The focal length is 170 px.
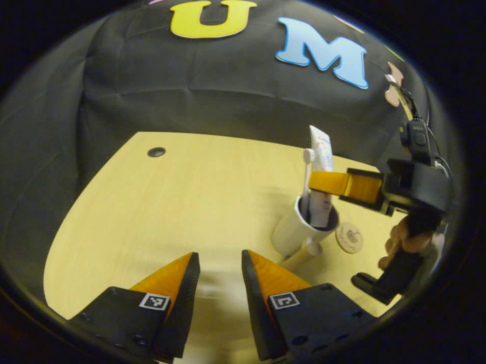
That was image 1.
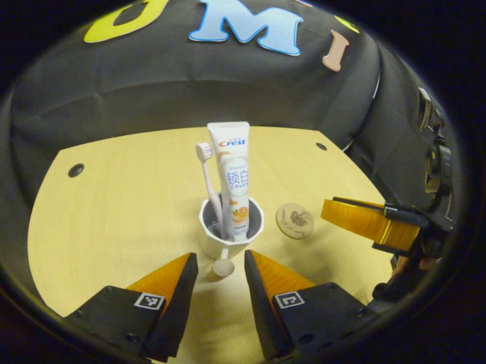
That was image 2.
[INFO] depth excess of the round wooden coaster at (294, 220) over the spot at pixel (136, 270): 0.161 m
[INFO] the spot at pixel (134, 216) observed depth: 0.255 m
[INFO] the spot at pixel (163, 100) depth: 0.434 m
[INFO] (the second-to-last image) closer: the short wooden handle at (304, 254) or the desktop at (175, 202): the short wooden handle
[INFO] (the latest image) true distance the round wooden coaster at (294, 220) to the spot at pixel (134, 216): 0.340 m
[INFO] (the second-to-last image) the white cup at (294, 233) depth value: 0.238 m
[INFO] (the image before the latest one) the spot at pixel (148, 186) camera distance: 0.340 m
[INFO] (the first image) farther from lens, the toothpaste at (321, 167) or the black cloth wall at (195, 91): the black cloth wall
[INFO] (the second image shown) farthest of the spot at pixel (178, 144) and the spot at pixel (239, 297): the spot at pixel (178, 144)
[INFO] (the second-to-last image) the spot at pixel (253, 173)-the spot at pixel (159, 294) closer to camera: the spot at pixel (159, 294)
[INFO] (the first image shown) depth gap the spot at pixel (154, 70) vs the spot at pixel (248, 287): 0.329 m
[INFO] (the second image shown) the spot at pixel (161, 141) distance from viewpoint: 0.457 m
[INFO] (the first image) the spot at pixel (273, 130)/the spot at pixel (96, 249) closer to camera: the spot at pixel (96, 249)
